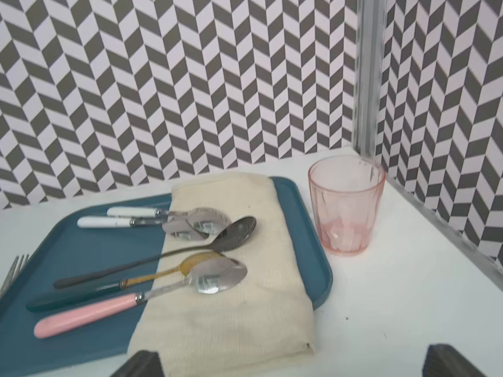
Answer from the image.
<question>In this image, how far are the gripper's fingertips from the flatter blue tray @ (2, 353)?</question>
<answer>286 millimeters.</answer>
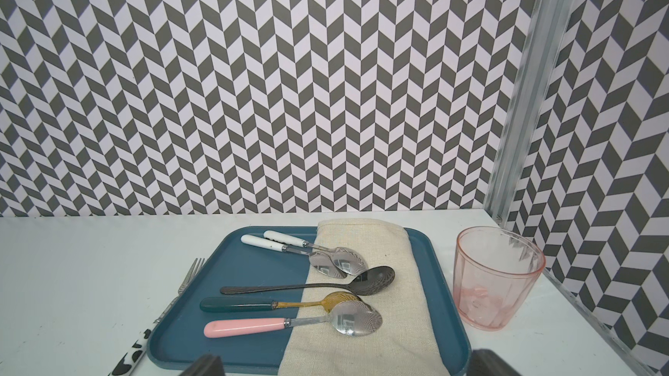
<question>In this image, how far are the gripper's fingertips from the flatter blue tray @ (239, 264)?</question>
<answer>307 millimeters.</answer>
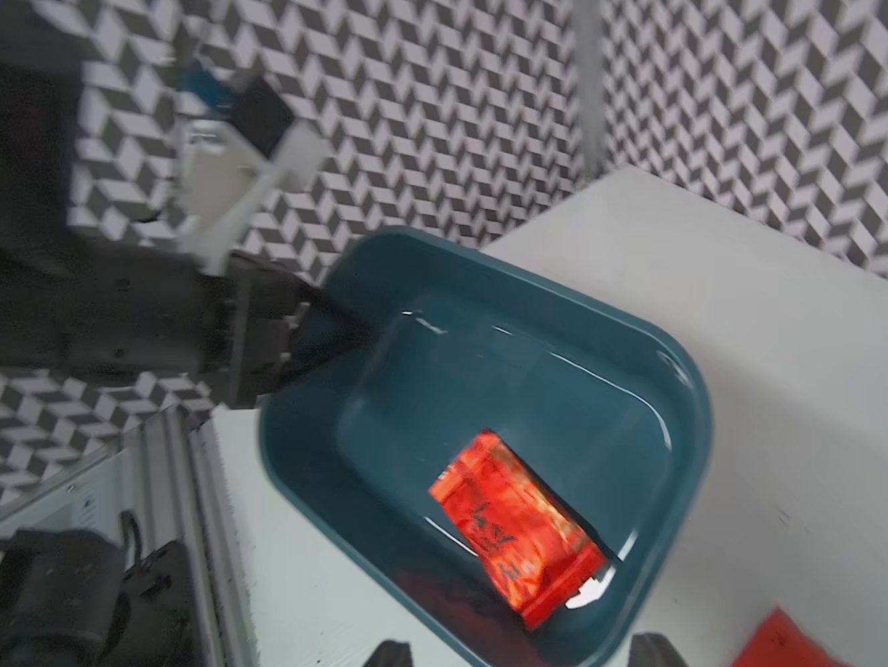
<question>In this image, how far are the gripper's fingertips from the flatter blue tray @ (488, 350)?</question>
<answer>218 millimeters.</answer>
